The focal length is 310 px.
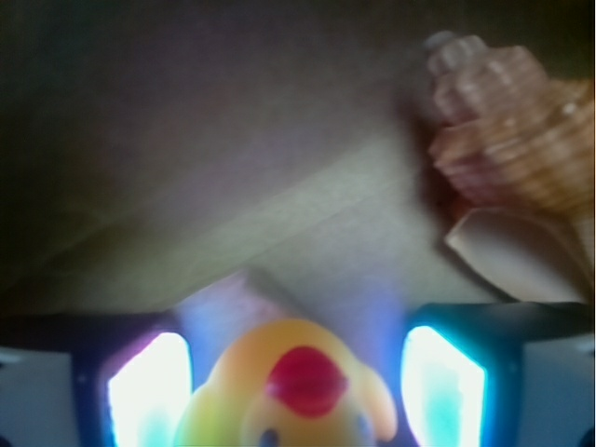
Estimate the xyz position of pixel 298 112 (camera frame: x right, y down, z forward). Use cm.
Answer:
(0.2, -1.9, 5.0)

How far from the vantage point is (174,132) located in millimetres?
48

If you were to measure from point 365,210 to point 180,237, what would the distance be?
0.032 m

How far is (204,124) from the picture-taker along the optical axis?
1.89 inches

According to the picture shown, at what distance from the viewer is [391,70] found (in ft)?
0.163

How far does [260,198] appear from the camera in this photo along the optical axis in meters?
0.052

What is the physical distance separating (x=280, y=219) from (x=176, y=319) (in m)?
0.025

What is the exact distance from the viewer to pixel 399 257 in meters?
0.053

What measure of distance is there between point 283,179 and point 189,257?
2.1 centimetres

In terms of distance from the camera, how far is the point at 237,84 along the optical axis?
48 mm

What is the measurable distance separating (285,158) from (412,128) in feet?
0.073

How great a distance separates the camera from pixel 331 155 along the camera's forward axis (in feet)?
0.169

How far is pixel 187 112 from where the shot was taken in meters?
0.047

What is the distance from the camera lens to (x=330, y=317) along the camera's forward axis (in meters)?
0.052

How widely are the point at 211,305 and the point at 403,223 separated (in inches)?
1.42

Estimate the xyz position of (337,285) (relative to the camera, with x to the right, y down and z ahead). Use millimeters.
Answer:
(9, 10, 52)

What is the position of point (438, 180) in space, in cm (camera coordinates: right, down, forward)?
(2.7, -0.8, 5.3)

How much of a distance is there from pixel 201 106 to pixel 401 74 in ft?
0.109
